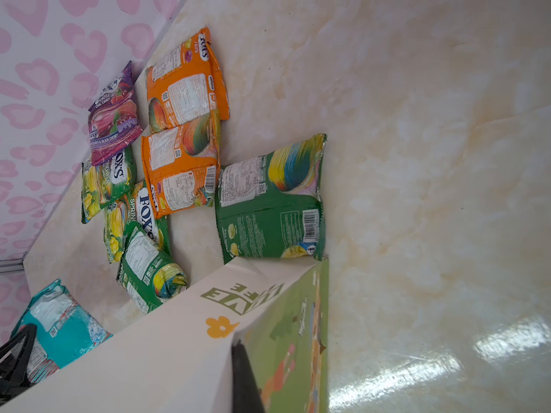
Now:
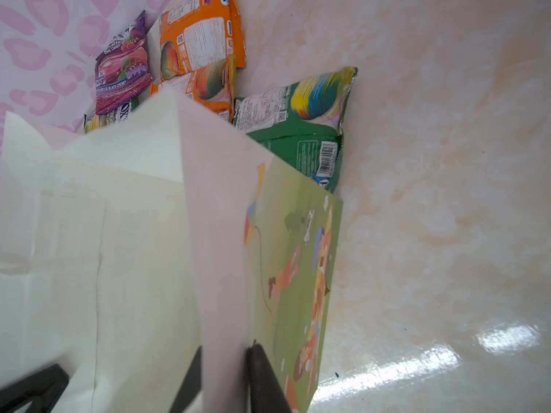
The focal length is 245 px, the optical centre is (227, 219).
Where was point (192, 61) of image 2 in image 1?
[178, 116]
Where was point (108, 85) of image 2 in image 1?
[101, 139]
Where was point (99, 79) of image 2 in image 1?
[92, 132]
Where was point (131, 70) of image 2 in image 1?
[121, 124]
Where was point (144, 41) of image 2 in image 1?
[132, 92]
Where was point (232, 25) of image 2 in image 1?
[213, 79]
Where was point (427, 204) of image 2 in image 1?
[412, 258]
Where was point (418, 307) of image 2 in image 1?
[410, 359]
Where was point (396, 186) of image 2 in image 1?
[381, 239]
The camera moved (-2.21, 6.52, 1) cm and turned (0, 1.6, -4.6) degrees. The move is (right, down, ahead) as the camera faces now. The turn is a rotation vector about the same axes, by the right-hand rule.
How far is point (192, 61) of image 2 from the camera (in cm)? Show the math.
Same point in image 1: (178, 116)
Lens distortion: small, but non-square pixels can throw off triangulation
Estimated depth: about 36.6 cm
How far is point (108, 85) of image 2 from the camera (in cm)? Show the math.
Same point in image 1: (101, 139)
Lens distortion: small, but non-square pixels can throw off triangulation
Estimated depth: about 43.9 cm
